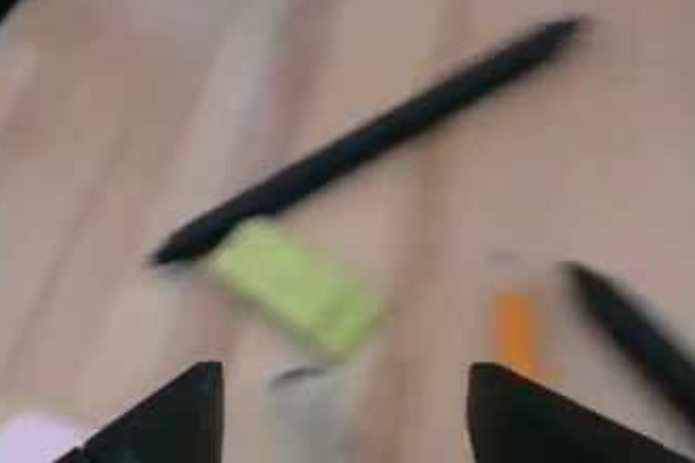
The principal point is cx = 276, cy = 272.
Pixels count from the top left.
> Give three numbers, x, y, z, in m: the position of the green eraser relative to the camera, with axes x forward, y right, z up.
0.182, 0.004, -0.004
